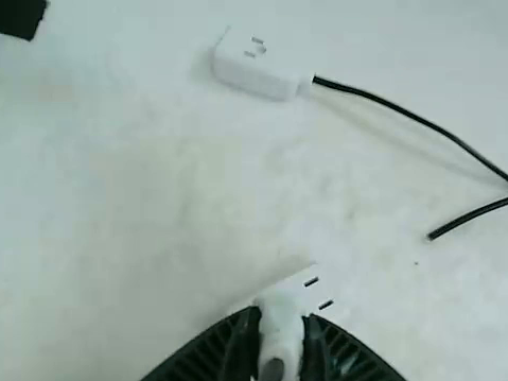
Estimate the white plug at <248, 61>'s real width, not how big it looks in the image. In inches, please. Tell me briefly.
1.2 inches or so.

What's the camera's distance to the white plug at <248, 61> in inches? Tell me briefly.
About 10.0 inches from the camera.

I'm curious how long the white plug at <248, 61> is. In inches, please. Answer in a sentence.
That's around 2.2 inches.

